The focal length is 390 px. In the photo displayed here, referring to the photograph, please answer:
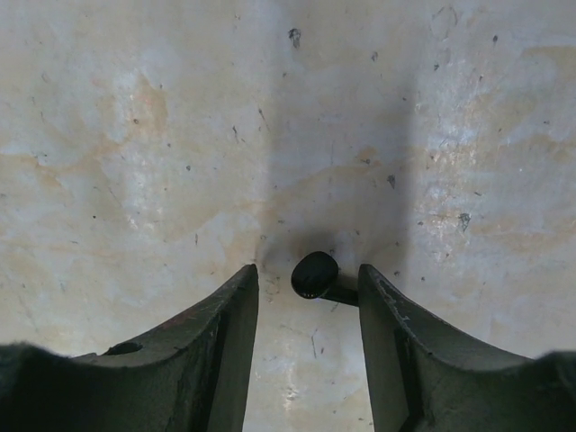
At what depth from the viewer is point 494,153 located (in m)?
0.124

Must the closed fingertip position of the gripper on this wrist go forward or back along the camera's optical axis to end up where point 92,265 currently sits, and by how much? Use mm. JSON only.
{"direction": "forward", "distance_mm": 23}

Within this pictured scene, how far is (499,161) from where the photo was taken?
124 millimetres

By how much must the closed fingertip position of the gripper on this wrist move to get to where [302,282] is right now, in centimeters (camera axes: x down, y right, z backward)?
(0.4, -0.2, 0.0)

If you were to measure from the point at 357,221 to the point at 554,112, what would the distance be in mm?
73

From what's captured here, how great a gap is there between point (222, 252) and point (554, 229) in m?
0.123

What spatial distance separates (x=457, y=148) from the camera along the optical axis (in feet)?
0.411

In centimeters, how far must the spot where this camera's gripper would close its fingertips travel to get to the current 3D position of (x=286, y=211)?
2.5

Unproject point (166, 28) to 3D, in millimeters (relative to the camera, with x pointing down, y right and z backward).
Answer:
(-61, -39, -129)

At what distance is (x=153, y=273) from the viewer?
168mm

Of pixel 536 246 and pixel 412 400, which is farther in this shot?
pixel 536 246

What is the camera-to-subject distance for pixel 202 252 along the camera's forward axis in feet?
0.522

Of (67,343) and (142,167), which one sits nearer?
(142,167)

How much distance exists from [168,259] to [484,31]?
140 millimetres

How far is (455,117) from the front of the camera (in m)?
0.122

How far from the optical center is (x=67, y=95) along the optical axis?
144 mm

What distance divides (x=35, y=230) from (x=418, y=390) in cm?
16.8

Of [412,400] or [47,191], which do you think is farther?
[47,191]

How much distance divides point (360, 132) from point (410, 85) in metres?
0.022

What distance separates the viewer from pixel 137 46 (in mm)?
133

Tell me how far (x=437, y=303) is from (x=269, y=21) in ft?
0.387

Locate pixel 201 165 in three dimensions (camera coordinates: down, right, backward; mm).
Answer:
(-19, -31, -145)

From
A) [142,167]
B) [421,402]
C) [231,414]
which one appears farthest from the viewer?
[142,167]

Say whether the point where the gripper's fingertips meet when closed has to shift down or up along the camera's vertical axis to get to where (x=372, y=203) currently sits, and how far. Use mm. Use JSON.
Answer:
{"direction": "up", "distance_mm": 26}

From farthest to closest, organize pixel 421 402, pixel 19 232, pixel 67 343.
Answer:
pixel 67 343, pixel 19 232, pixel 421 402

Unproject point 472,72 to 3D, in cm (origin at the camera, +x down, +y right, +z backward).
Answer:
(-4.5, 5.7, -11.6)

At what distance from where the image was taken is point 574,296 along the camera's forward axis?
0.137 m
